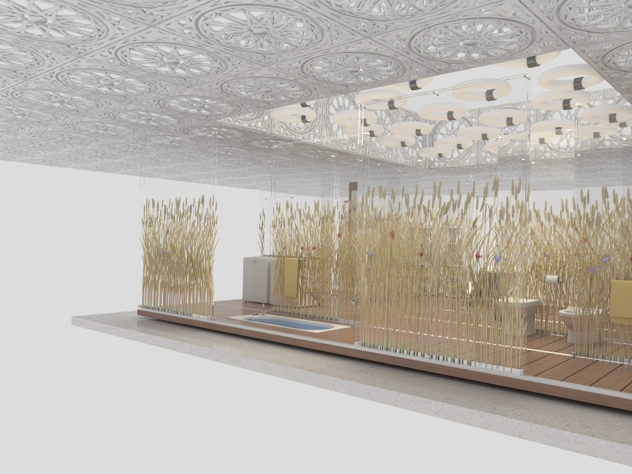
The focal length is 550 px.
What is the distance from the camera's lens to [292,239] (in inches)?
323

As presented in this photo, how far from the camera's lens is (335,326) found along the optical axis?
282 inches

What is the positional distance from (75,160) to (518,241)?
34.3ft

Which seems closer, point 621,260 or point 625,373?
point 625,373

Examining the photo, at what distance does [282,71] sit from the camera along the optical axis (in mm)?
5416

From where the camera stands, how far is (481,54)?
5.11m

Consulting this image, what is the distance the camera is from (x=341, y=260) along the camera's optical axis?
760cm

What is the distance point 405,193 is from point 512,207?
1099 mm

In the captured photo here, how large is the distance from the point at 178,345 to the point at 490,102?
4.58m

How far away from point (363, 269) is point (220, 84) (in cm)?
252

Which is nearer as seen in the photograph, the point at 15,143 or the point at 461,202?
the point at 461,202

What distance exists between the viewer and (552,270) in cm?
695

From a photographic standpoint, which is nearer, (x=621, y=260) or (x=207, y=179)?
(x=621, y=260)

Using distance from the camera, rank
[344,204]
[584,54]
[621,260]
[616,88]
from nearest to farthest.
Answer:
1. [584,54]
2. [621,260]
3. [616,88]
4. [344,204]

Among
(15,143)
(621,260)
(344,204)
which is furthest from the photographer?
(15,143)

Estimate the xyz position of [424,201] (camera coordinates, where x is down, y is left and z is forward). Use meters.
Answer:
(-0.35, -1.06, 5.35)

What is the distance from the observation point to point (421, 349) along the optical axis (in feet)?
17.5

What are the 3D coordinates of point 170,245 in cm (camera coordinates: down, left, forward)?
(12, 217, 814)

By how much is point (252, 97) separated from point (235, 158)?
4.89 meters

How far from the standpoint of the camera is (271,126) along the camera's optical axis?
8734 millimetres

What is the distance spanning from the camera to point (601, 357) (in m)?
5.43

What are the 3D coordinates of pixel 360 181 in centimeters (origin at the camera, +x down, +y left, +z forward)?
(-59, -48, 586)

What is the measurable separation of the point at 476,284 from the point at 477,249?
320 mm
